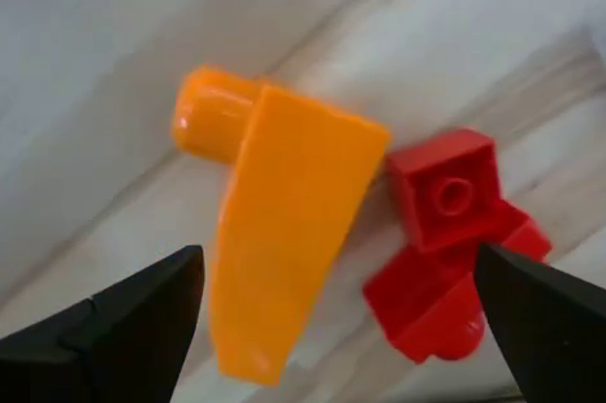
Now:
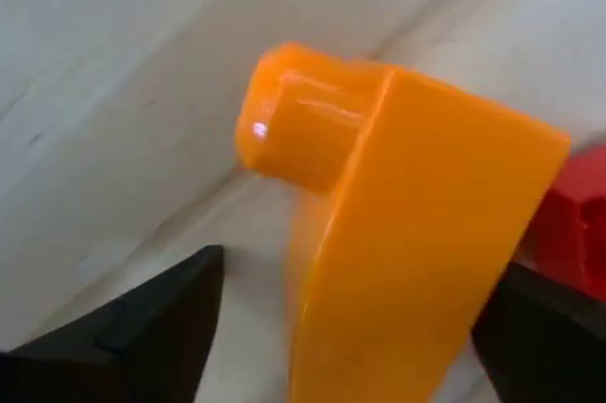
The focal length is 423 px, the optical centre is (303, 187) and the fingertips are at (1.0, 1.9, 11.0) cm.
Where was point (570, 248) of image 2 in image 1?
[406, 207]
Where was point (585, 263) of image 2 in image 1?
[418, 218]
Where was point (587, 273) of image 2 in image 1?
[420, 226]
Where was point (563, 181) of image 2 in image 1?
[405, 160]
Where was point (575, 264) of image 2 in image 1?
[411, 219]
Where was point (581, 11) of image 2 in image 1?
[426, 34]
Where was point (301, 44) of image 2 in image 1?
[213, 67]
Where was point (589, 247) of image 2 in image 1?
[419, 207]
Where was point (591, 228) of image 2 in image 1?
[420, 193]
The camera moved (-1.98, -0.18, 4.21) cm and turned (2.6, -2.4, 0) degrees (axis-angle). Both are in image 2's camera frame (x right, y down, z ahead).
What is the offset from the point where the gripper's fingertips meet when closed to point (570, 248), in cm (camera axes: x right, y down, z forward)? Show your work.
Match in image 1: (406, 207)
Lens distortion: small
With the camera's turn undone = (406, 207) rotated by (-2.6, 2.4, 0) degrees = (425, 227)
Parallax in x = 425 − 570 = -145 px
Pixels from centre = 425 − 303 = 122 px
Depth = (focal length × move right − pixels from centre × move ahead) / parallax = (423 × (-1.98) − 122 × 4.21) / (-145) = (-837.54 − 513.62) / (-145) = -1351.16 / (-145) = 9.3 cm
Right of the camera = (x − centre x) × depth / focal length = (570 − 303) × 9.3 / 423 = 5.9 cm
Down from the camera = (y − centre y) × depth / focal length = (248 − 187) × 9.3 / 423 = 1.3 cm
Offset = (right, down, depth) − fingertips = (5.9, 1.3, 9.3) − (1.0, 1.9, 11.0) = (4.9, -0.6, -1.7) cm
Would closing now pinch that exact spot? maybe
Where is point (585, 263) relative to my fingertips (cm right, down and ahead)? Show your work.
Match in image 1: (418, 218)
Lens distortion: small
With the camera's turn undone = (418, 218) rotated by (-2.6, 2.4, 0) degrees = (438, 238)
Parallax in x = 438 − 585 = -147 px
Pixels from centre = 438 − 303 = 135 px
Depth = (focal length × move right − pixels from centre × move ahead) / parallax = (423 × (-1.98) − 135 × 4.21) / (-147) = (-837.54 − 568.35) / (-147) = -1405.89 / (-147) = 9.6 cm
Right of the camera = (x − centre x) × depth / focal length = (585 − 303) × 9.6 / 423 = 6.4 cm
Down from the camera = (y − centre y) × depth / focal length = (263 − 187) × 9.6 / 423 = 1.7 cm
Offset = (right, down, depth) − fingertips = (6.4, 1.7, 9.6) − (1.0, 1.9, 11.0) = (5.4, -0.2, -1.4) cm
Would closing now pinch that exact spot? no
